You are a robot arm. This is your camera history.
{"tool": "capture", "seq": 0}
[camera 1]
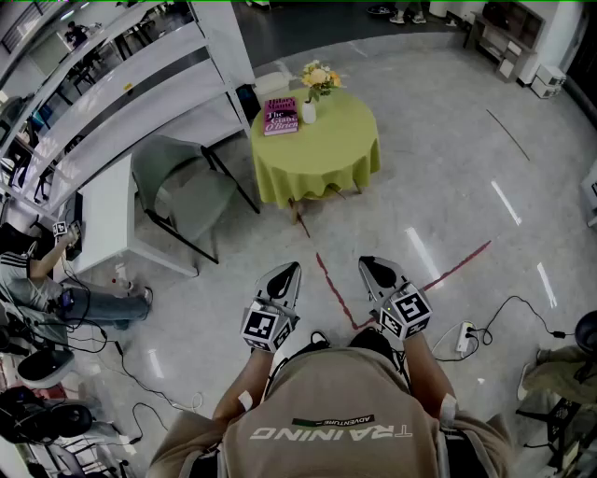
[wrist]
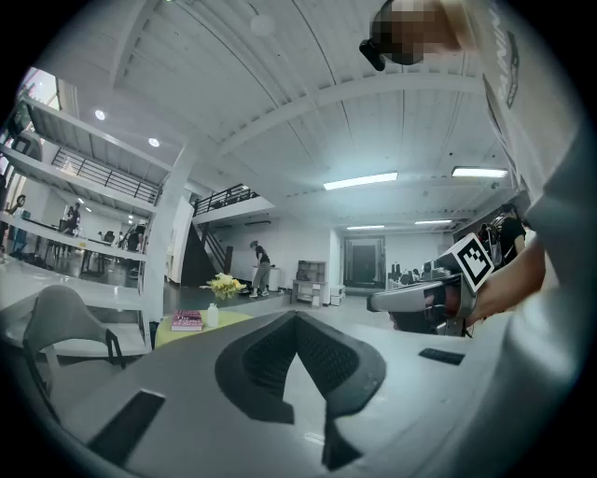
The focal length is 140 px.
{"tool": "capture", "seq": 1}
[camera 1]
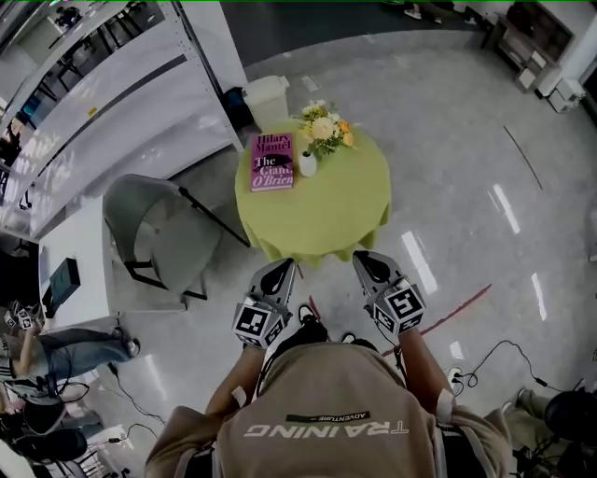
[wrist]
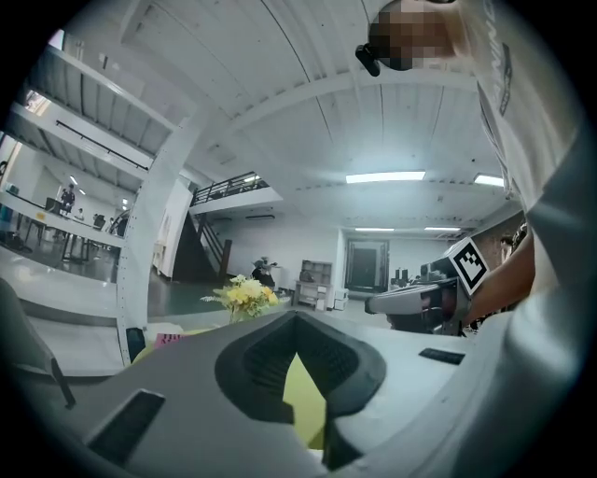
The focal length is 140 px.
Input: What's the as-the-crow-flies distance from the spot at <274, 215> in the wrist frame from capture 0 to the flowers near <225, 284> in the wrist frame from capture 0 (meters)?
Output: 4.4
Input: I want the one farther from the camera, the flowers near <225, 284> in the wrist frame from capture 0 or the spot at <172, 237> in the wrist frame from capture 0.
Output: spot at <172, 237> in the wrist frame from capture 0
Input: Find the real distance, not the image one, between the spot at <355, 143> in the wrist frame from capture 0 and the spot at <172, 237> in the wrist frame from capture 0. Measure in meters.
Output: 5.1
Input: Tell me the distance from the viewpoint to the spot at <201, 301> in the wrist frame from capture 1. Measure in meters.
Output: 1.9
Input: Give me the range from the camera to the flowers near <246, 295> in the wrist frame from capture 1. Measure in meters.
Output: 0.4
